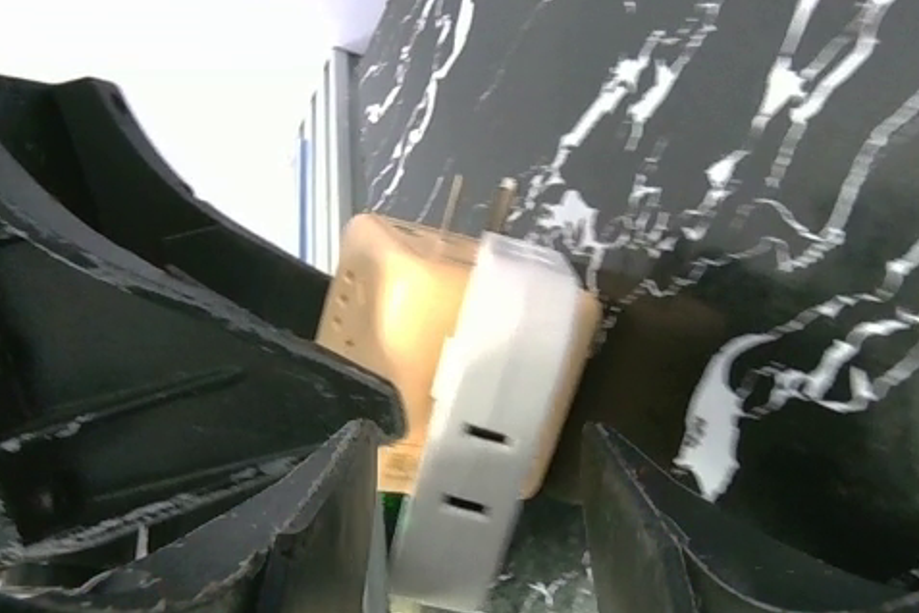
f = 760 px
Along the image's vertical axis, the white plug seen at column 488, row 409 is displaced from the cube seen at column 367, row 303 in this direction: down.
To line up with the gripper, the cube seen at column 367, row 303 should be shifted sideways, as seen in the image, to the right.
